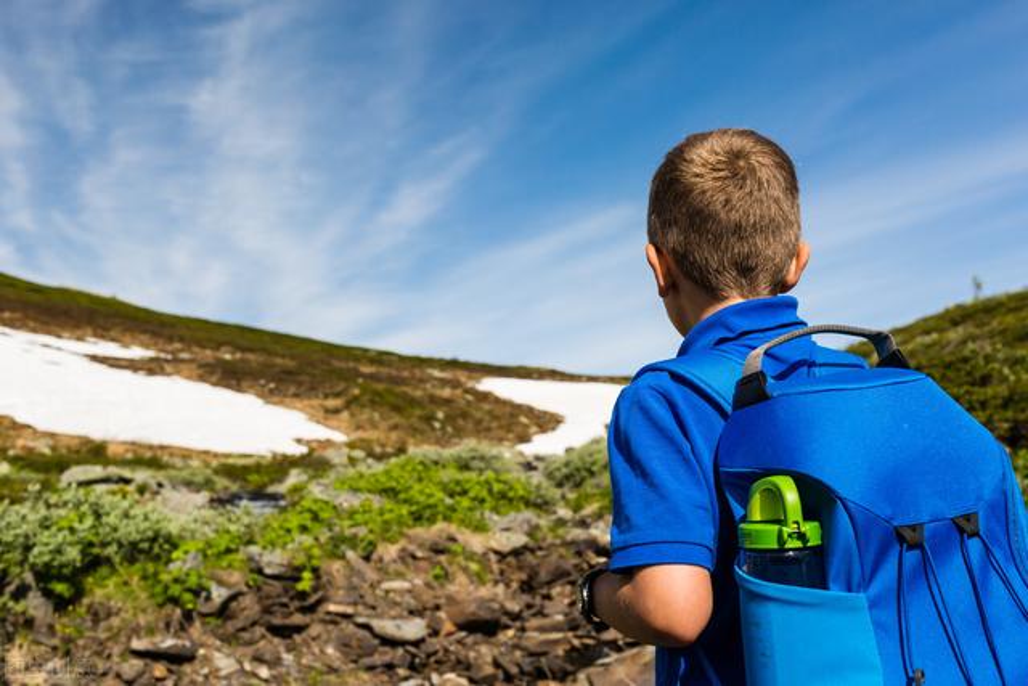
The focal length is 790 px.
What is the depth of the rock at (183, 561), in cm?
784.6
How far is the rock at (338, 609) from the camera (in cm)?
771.1
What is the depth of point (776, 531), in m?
1.61
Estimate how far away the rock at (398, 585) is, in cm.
824.2
